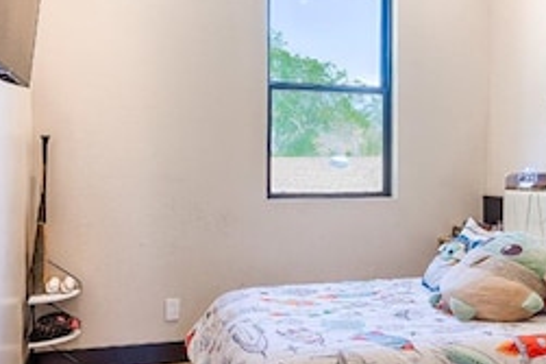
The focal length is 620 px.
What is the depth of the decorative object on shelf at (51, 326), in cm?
350.6
